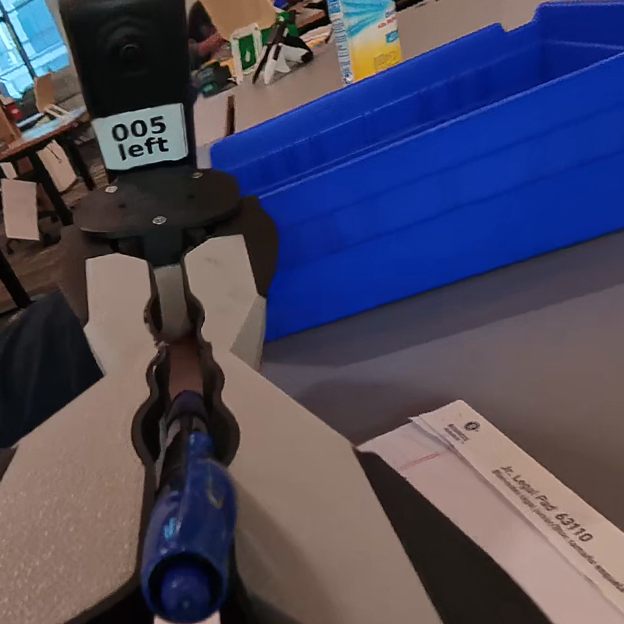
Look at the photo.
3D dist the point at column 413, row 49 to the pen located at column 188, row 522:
1.204 metres.
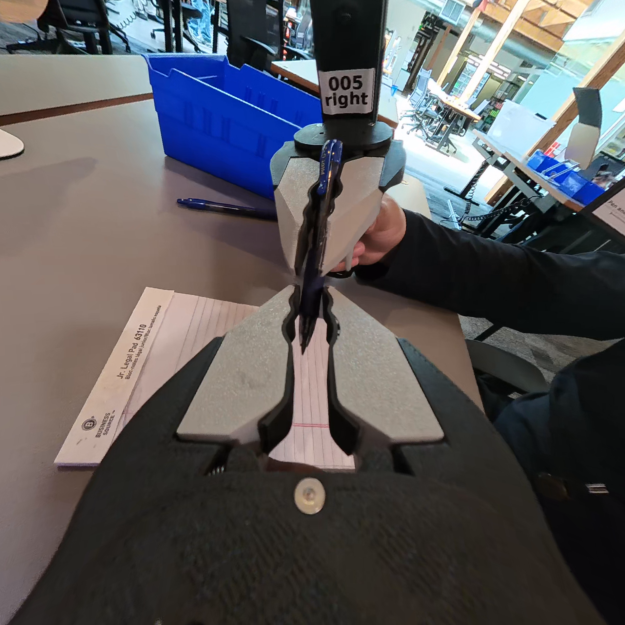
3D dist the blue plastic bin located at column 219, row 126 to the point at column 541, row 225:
2.434 metres.
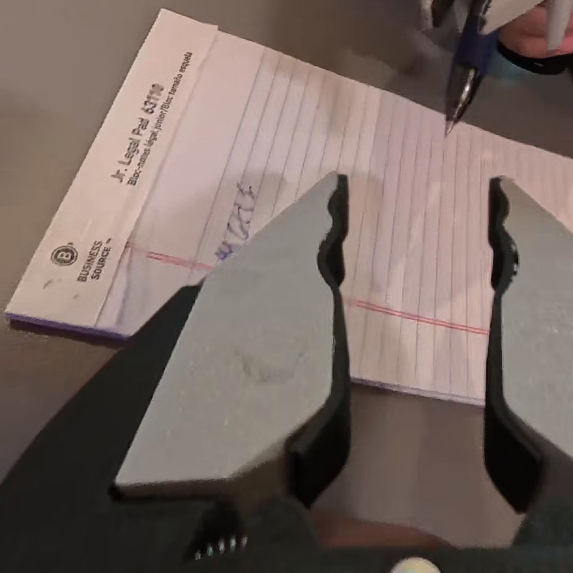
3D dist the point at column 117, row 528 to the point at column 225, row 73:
0.180 metres.
